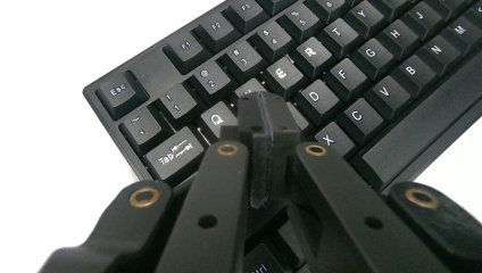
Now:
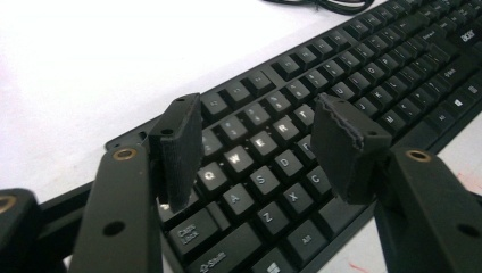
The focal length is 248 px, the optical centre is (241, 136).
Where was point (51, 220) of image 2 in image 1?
on the gripper
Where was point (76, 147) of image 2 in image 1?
[53, 98]
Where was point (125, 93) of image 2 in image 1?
[105, 28]
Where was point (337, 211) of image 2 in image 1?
[386, 155]
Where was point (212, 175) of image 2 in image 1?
[219, 119]
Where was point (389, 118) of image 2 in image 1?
[458, 28]
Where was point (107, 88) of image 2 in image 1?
[82, 23]
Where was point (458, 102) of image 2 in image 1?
out of view
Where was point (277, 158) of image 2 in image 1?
[304, 92]
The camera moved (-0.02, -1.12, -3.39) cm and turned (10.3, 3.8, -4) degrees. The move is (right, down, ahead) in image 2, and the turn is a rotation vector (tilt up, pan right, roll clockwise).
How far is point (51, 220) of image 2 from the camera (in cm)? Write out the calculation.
Match in image 1: it moves with the camera, so can't triangulate
Estimated depth ≈ 6.8 cm
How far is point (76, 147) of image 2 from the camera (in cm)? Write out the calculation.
Match in image 1: (53, 98)
Lens distortion: small
Corrected for the turn = (53, 98) rotated by (-10.3, -3.8, 4) degrees = (31, 128)
Parallax in x = 31 - 76 = -45 px
Pixels from centre = 31 - 241 = -210 px
Depth = (focal length · move right - pixels from centre · move ahead) / parallax = (248 · (-0.02) - (-210) · (-3.39)) / (-45) = (-4.96 - 711.9) / (-45) = -716.86 / (-45) = 15.9 cm
